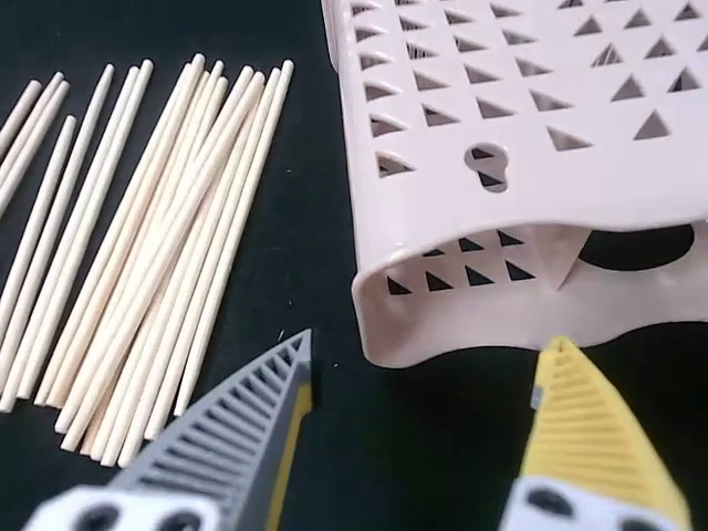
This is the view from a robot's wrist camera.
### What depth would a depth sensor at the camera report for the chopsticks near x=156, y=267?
21.4cm

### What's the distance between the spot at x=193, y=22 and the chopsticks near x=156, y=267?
16.6cm

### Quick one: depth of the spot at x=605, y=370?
17.6cm

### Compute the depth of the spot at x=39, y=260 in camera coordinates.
22.1cm

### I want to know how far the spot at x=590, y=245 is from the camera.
20.2cm

